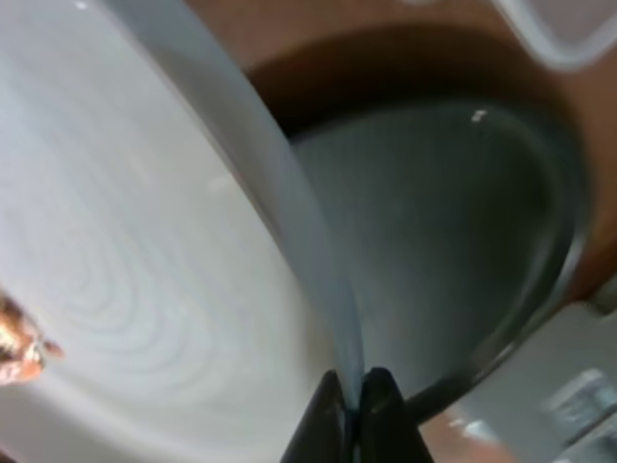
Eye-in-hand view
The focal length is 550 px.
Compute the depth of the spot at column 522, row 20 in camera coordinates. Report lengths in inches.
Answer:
5.4in
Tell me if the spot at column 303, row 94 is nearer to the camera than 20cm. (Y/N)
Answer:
N
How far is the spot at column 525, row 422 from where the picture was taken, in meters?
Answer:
0.497m
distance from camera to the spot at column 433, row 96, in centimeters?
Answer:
27.9cm
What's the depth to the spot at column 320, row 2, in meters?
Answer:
0.227m
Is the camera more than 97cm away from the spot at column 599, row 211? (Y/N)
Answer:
N
